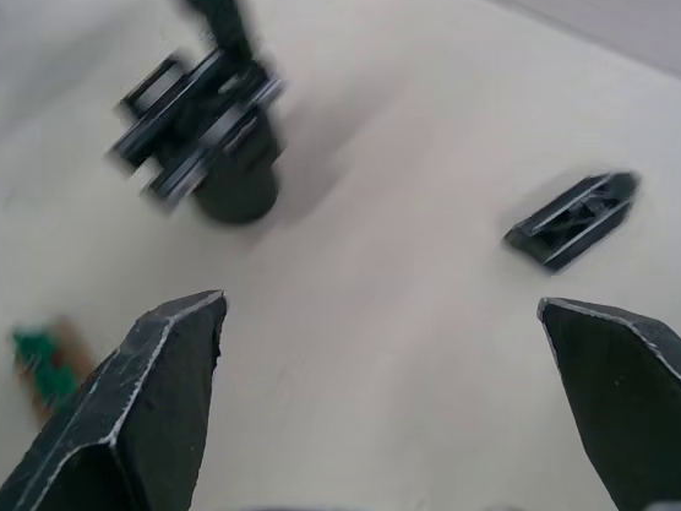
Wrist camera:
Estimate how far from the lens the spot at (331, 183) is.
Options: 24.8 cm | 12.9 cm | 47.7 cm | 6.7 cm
24.8 cm
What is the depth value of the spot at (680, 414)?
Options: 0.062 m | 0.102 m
0.062 m
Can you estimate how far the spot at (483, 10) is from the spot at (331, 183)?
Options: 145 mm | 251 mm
145 mm
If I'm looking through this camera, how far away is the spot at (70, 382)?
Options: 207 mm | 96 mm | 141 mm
207 mm
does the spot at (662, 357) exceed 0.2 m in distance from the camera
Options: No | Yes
No
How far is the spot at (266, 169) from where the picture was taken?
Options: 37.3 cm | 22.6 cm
22.6 cm
